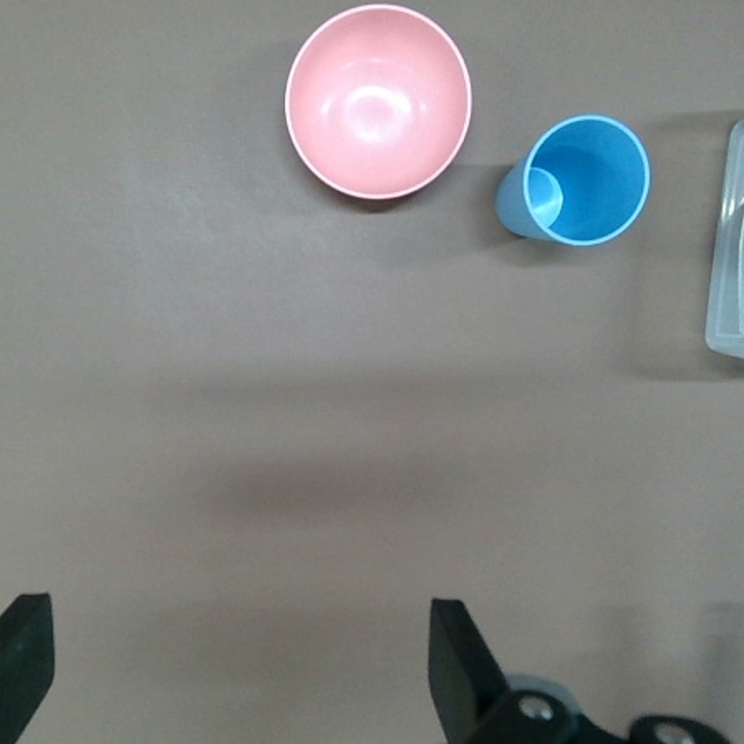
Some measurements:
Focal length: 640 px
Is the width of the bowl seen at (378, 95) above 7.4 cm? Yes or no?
yes
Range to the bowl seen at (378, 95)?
roughly 50.0 cm
